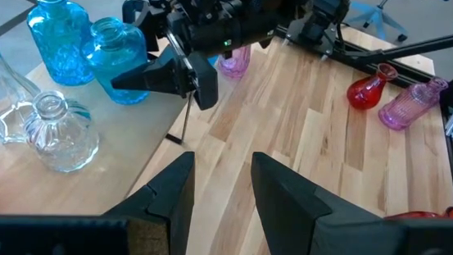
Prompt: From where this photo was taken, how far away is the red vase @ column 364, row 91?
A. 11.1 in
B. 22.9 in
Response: B. 22.9 in

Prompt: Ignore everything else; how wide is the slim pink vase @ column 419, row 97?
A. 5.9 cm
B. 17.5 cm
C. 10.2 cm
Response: A. 5.9 cm

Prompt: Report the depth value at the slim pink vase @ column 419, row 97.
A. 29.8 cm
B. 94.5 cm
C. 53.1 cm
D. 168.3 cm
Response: C. 53.1 cm

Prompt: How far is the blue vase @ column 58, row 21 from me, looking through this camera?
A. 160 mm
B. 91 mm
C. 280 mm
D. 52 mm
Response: C. 280 mm

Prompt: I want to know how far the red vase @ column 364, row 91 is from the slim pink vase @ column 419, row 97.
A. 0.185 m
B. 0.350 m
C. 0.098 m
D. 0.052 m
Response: C. 0.098 m

